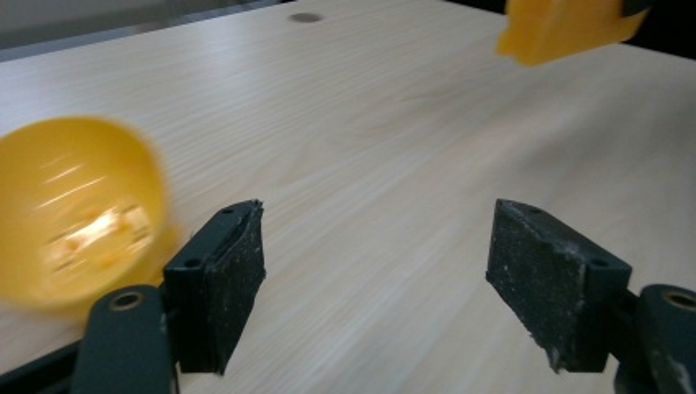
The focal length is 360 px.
farther from camera (the yellow bowl at 77,209 vs the yellow block at 567,28):
yellow block
pixel 168,153 distance from lens (mm):
249
proximity winner pixel 453,28 vs pixel 89,194:
pixel 89,194
camera proximity pixel 465,35 vs pixel 58,23:
pixel 465,35
spatial distance the yellow block at 567,28 to the yellow bowl at 77,209 (mm):
278
depth at pixel 440,311 (mm):
167
